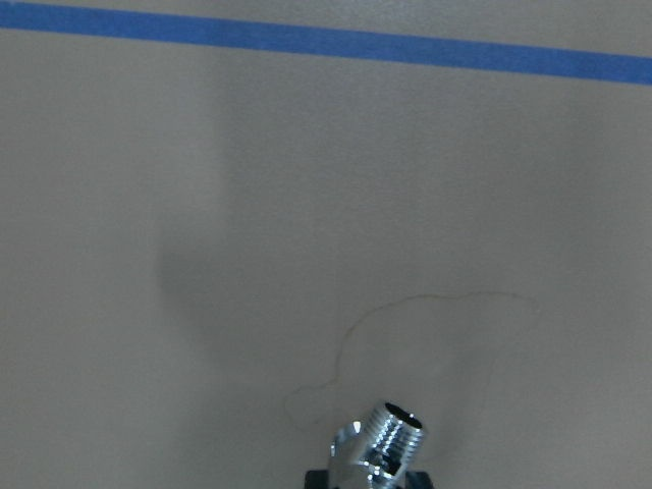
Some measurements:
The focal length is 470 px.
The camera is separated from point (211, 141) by eighteen centimetres.
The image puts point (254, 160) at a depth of eighteen centimetres.
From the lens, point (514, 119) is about eighteen centimetres away.
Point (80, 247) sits nineteen centimetres from the camera.
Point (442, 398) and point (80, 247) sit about sixteen centimetres from each other.
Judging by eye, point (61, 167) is eighteen centimetres from the camera.
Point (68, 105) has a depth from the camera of eighteen centimetres.
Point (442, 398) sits nineteen centimetres from the camera.
